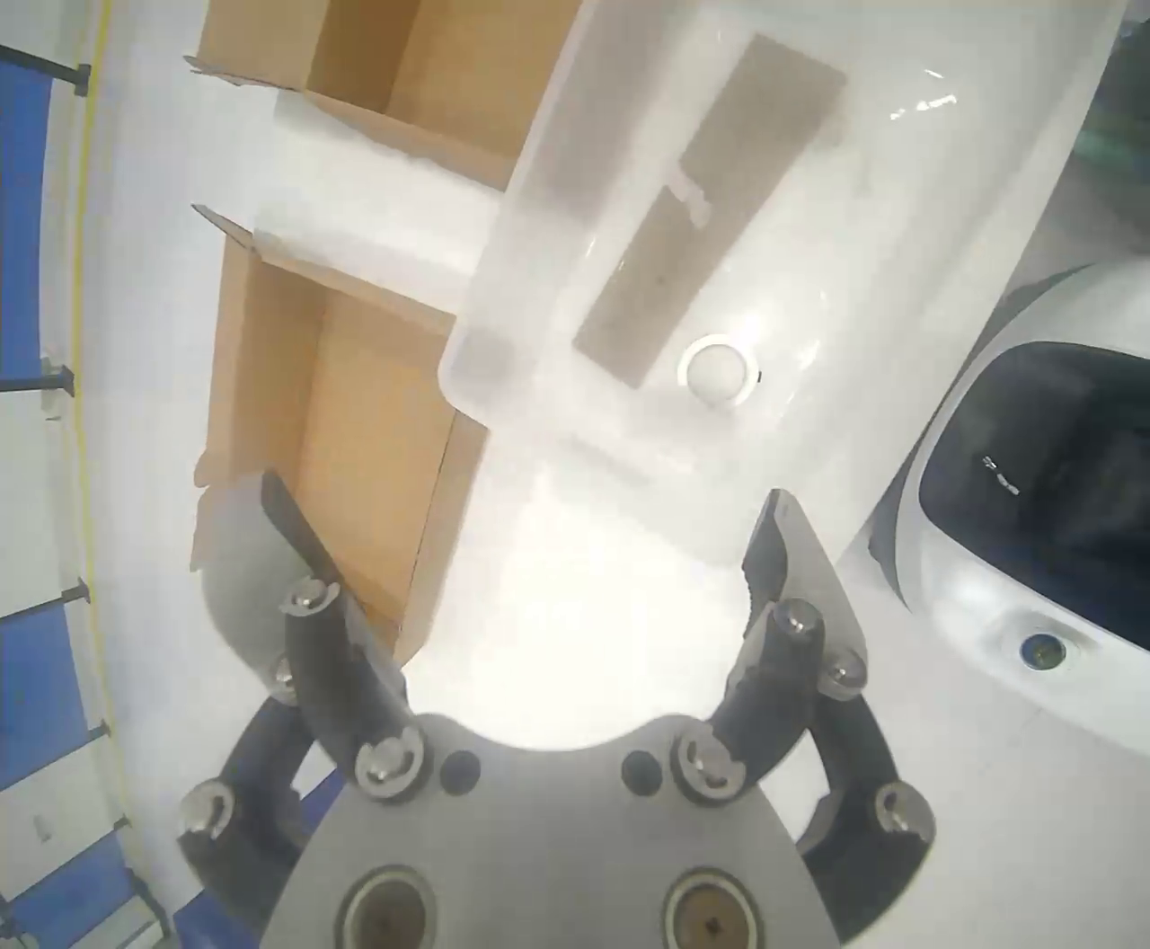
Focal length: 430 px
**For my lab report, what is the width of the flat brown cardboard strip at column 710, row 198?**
5.6 cm

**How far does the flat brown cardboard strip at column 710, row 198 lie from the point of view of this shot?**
26.3 cm

